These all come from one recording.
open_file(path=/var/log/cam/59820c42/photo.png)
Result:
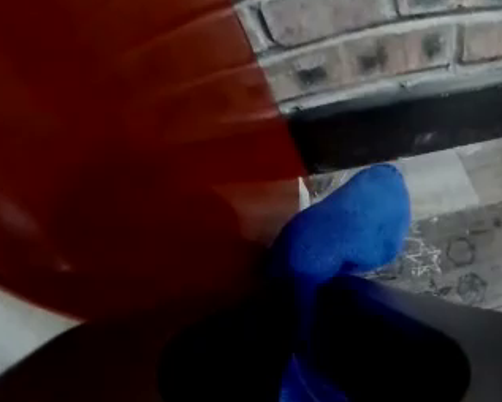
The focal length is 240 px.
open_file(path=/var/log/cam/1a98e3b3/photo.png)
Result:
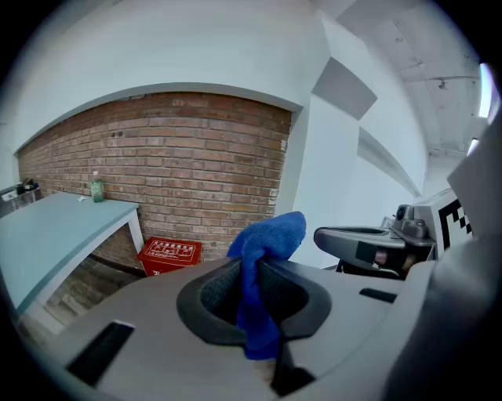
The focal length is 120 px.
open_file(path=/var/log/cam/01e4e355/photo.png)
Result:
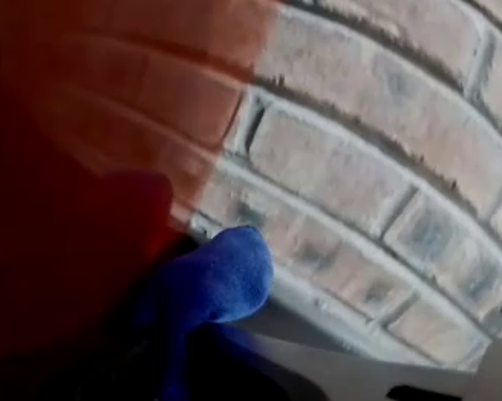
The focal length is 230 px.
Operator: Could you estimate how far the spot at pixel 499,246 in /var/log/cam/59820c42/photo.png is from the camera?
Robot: 16.8 centimetres
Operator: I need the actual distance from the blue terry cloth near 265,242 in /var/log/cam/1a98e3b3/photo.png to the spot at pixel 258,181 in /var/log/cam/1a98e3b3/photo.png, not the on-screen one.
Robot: 64.9 centimetres
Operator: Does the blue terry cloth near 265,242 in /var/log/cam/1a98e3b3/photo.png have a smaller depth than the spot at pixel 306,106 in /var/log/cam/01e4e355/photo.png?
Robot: yes
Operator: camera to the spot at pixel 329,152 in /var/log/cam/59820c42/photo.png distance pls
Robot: 28.3 centimetres
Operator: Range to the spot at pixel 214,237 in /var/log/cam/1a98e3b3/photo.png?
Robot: 78.3 centimetres
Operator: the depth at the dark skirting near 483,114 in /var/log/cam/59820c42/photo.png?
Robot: 18.3 centimetres
